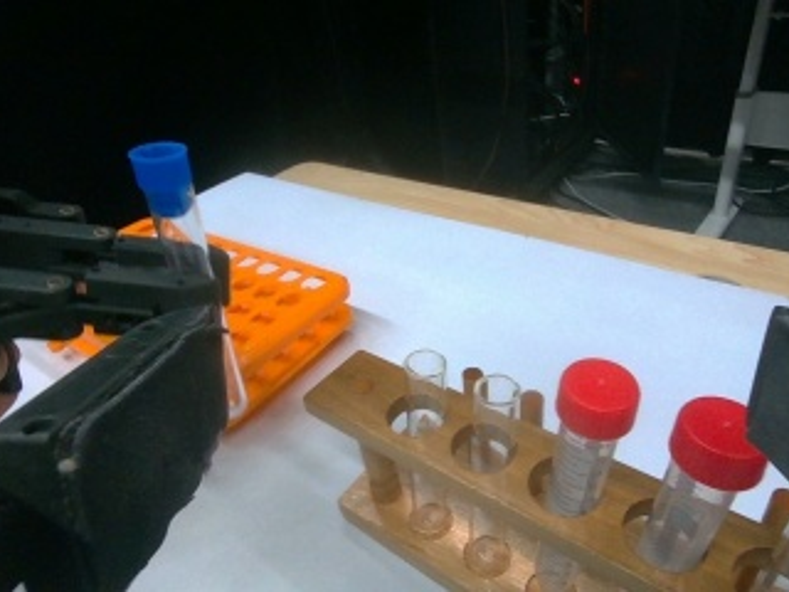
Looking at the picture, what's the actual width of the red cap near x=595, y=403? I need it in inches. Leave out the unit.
0.8
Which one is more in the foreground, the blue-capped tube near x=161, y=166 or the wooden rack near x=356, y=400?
blue-capped tube
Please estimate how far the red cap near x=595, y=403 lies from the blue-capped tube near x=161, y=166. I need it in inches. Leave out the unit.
5.6
